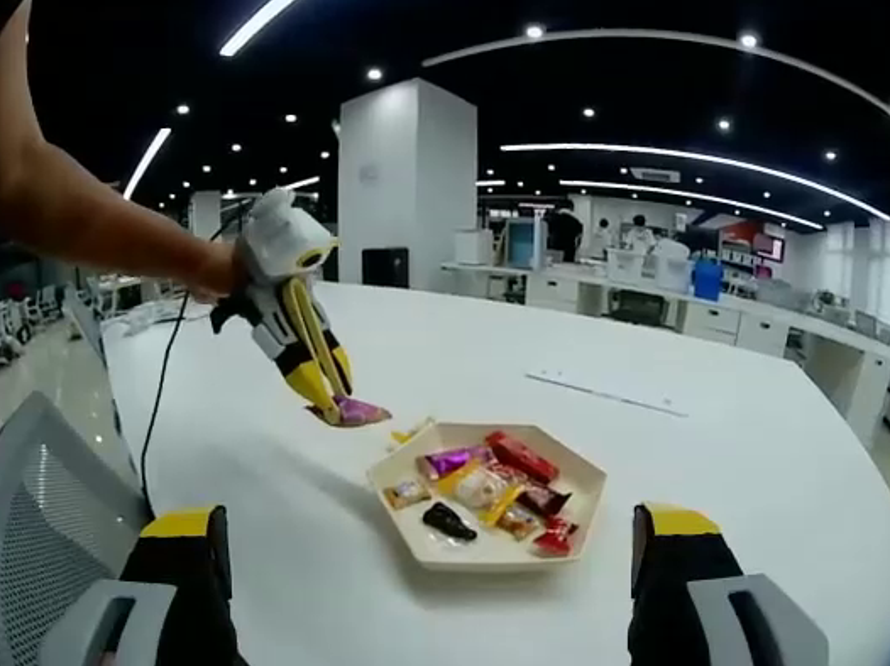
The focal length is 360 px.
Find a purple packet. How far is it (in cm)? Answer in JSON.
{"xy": [435, 464], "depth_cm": 34.6}
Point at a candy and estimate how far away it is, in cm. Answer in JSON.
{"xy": [440, 514], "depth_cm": 27.8}
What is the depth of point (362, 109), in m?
2.80
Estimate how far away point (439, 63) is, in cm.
241.6
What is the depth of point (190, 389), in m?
0.53
